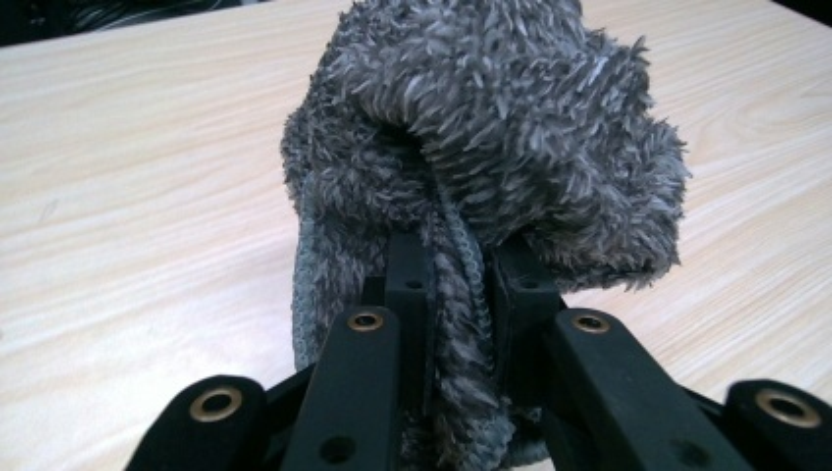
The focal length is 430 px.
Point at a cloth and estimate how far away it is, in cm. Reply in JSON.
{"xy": [471, 134], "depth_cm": 7.8}
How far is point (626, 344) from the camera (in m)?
0.067
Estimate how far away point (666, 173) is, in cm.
9.0
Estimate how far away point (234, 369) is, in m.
0.198
